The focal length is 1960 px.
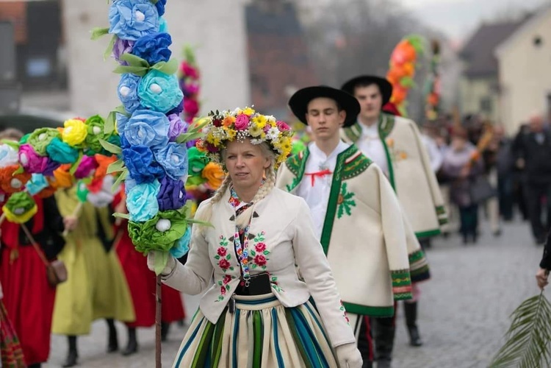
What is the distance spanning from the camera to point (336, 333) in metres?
9.25

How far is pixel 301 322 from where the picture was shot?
9.33 meters

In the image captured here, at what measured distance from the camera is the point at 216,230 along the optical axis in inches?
372

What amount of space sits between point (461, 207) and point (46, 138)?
2211 cm

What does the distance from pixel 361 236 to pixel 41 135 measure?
7.10 feet

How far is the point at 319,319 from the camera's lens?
9481 millimetres

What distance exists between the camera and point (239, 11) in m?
48.0

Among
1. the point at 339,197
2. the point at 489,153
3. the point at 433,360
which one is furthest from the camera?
the point at 489,153

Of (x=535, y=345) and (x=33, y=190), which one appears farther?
(x=33, y=190)

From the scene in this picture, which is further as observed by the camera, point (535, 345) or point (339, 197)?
point (339, 197)

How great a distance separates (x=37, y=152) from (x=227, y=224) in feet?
10.4

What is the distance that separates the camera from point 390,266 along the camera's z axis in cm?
1271

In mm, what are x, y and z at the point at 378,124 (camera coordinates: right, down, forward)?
(853, -495, 16198)

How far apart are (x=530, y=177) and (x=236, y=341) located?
861 inches

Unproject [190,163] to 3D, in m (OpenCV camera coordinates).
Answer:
(-0.52, -0.13, 12.01)

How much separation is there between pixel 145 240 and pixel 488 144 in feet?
92.2

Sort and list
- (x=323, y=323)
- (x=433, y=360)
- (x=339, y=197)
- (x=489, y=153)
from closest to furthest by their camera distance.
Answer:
(x=323, y=323) < (x=339, y=197) < (x=433, y=360) < (x=489, y=153)

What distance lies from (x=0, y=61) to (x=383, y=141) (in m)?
6.22

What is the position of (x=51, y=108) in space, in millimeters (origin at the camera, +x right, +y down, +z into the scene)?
(-8843, -2967, 77248)

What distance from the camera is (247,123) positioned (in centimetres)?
933

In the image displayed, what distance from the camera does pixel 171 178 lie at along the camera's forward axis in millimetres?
9292

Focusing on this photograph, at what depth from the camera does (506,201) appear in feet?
138

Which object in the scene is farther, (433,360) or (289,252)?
(433,360)
